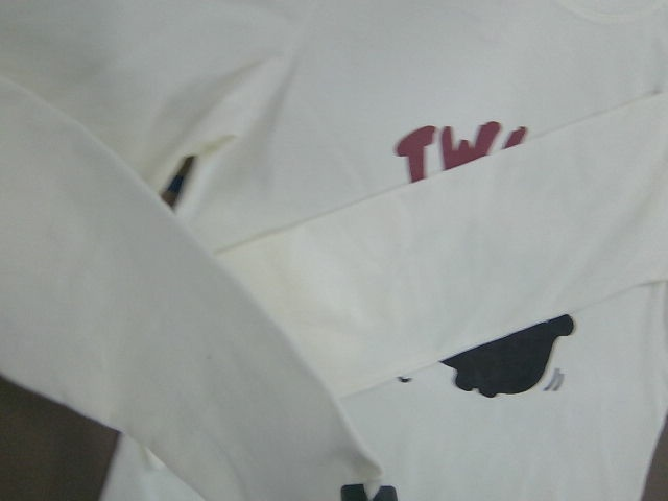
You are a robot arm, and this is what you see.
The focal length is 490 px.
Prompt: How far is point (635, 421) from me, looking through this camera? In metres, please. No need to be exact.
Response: The depth is 0.45 metres.

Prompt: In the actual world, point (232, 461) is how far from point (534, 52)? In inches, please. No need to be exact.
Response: Looks like 13 inches.

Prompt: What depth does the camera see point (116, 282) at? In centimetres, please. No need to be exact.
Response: Close to 21 centimetres.

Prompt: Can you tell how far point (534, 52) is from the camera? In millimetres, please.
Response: The camera is 348 millimetres from point (534, 52).

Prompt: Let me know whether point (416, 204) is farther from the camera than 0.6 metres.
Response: no

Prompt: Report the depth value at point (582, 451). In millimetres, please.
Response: Estimated at 432 millimetres.

